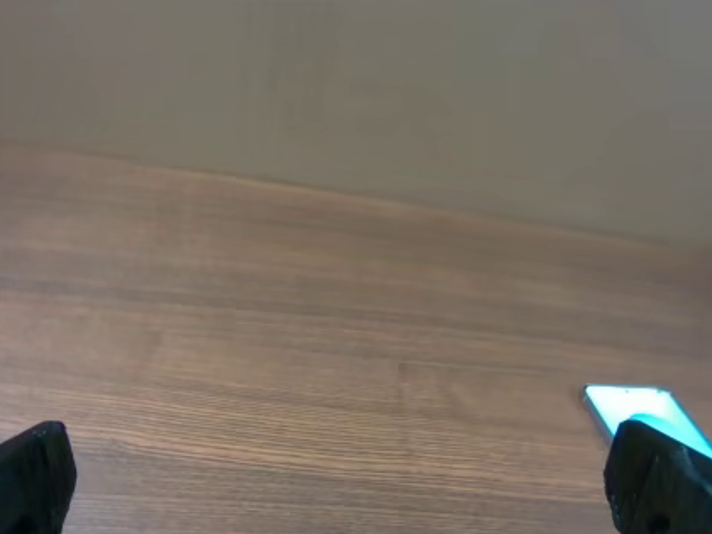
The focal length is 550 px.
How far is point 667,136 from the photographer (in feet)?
2.03

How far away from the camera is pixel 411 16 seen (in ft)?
1.78

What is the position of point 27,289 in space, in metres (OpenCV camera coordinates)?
(-0.234, 0.016, 0.386)

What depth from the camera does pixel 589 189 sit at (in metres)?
0.65

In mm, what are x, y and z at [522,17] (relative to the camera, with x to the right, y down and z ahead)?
(167, -250, 547)

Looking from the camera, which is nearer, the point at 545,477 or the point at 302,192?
the point at 545,477

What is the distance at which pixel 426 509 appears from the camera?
29.4cm

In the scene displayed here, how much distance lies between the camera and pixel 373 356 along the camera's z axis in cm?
39.2

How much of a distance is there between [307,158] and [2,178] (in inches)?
11.98

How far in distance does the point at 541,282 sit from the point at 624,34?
0.27m

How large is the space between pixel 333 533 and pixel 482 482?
9.5cm

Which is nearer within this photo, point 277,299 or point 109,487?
point 109,487

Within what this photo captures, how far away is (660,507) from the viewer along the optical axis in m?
0.08

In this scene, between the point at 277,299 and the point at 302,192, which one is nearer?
the point at 277,299

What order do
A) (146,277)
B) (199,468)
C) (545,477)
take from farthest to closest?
(146,277) → (545,477) → (199,468)

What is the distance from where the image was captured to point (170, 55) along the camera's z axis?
55.3 centimetres

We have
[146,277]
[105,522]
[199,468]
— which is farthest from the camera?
[146,277]

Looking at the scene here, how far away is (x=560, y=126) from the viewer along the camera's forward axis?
0.61 metres

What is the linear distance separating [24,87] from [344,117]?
340mm

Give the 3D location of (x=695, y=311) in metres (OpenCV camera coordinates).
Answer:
(0.332, 0.043, 0.541)

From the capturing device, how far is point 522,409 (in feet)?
1.23

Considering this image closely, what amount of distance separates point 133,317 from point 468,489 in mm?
246

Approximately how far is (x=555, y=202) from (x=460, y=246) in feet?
0.56
